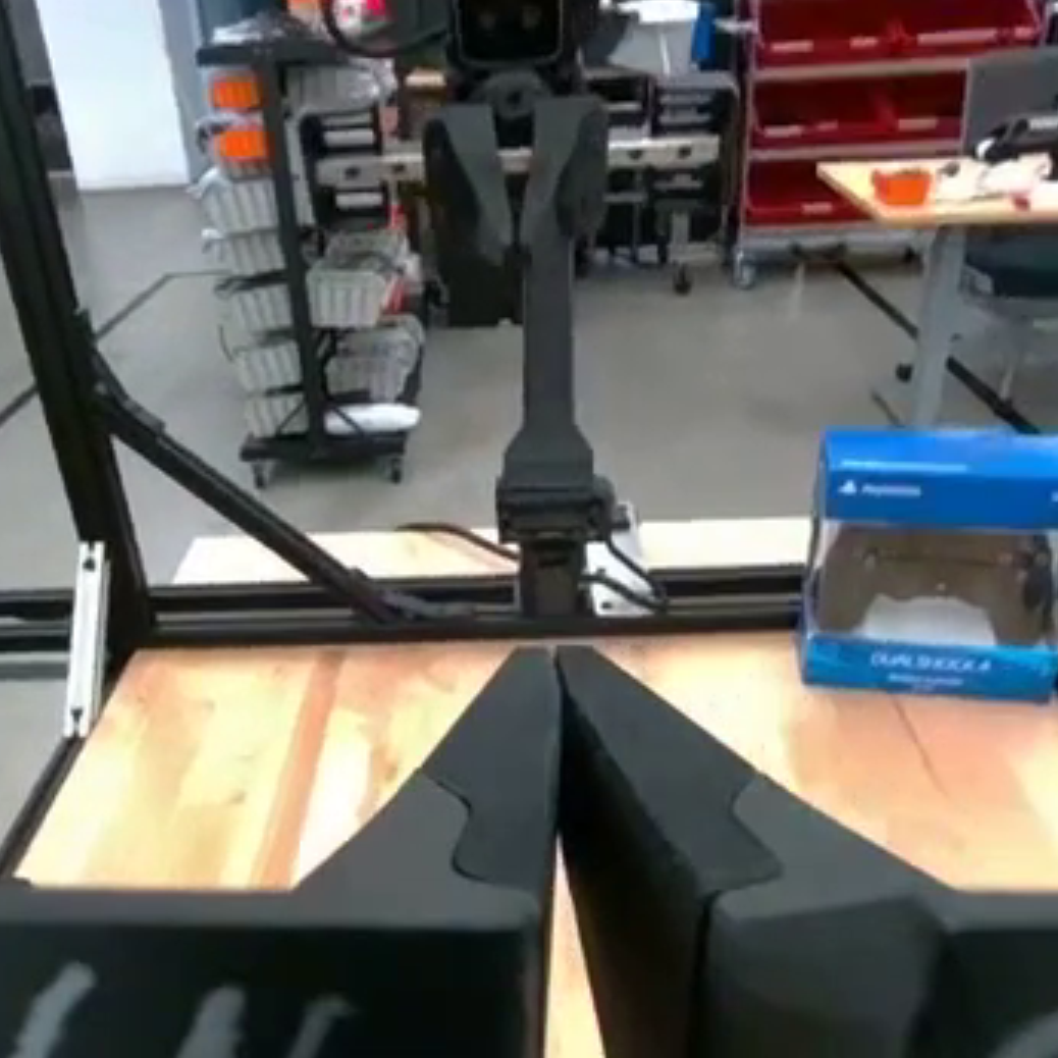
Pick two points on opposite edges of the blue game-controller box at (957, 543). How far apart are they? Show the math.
Real span ~ 18.8 cm
Edge pixels: (946, 691), (967, 432)
Span in pixels = sqrt((967 - 946)**2 + (691 - 432)**2) = 260 px
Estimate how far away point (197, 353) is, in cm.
381.0
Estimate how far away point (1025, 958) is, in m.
0.035
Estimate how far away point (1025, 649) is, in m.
0.689
